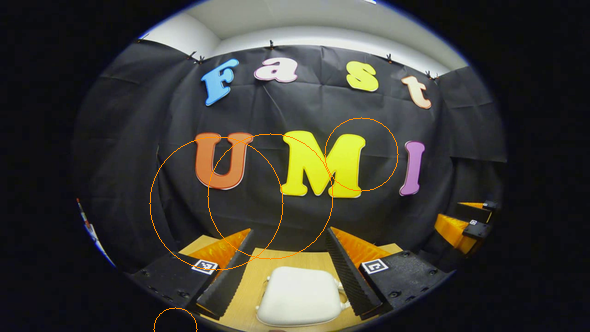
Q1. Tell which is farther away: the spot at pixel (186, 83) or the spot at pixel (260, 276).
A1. The spot at pixel (186, 83)

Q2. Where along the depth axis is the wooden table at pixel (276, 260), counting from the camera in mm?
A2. About 494 millimeters

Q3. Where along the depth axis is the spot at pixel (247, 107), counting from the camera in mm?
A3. About 549 millimeters

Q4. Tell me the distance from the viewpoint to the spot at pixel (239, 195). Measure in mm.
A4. About 566 millimeters

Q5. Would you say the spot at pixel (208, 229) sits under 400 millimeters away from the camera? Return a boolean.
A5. False

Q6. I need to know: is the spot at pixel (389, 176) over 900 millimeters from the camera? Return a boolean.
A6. False

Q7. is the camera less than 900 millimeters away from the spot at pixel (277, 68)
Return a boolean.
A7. True

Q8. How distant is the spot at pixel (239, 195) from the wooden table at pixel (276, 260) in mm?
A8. About 354 millimeters

